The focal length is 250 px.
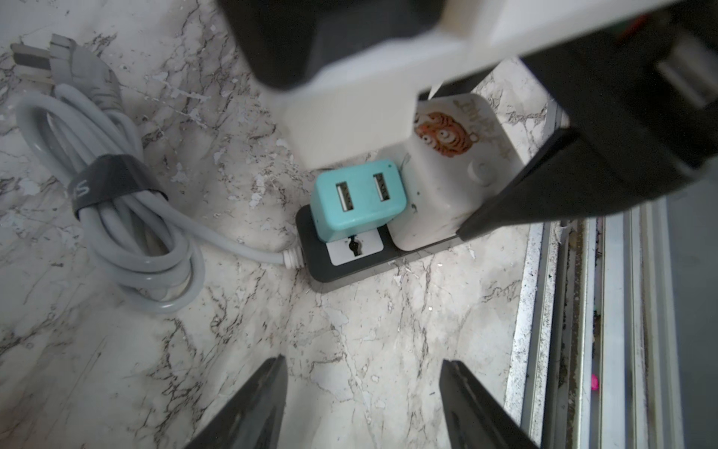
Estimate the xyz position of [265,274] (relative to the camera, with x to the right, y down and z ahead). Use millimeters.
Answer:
(-66, 29, 171)

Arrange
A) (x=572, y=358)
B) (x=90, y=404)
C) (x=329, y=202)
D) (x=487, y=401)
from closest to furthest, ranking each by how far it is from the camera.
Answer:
(x=487, y=401) → (x=329, y=202) → (x=90, y=404) → (x=572, y=358)

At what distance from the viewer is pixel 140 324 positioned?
15.0 cm

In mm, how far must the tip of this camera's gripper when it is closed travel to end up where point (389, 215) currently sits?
59

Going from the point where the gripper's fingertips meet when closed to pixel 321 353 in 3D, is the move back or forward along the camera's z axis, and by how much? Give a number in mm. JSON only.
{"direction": "forward", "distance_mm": 69}

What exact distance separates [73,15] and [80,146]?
0.469 feet

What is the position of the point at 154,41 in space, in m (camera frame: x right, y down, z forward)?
(-0.170, -0.142, 0.205)

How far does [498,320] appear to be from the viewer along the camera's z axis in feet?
0.64

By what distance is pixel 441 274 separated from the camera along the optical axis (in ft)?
0.64

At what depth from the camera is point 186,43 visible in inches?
8.28

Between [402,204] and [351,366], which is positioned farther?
[351,366]

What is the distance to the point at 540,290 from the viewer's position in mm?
211

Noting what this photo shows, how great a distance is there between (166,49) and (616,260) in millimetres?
424

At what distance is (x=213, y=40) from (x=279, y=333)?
0.766 ft

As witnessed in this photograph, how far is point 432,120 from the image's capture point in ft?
0.37

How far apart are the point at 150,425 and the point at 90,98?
0.19 metres

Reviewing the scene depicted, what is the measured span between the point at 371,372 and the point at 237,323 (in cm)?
9.1

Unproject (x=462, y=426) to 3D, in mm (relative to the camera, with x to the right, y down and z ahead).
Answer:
(30, 56, 76)

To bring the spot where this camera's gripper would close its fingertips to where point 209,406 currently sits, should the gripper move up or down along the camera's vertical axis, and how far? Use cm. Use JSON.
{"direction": "down", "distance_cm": 4.6}

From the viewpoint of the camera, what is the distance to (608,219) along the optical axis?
0.24m

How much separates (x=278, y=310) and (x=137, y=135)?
0.14 m

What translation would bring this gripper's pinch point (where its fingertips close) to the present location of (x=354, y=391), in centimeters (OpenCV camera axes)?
(-0.5, 4.8, 6.7)

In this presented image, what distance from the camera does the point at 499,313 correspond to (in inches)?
7.76

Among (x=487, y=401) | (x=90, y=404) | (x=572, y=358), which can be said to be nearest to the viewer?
(x=487, y=401)

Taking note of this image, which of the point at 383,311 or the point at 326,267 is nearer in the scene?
the point at 326,267

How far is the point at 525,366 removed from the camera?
191 mm
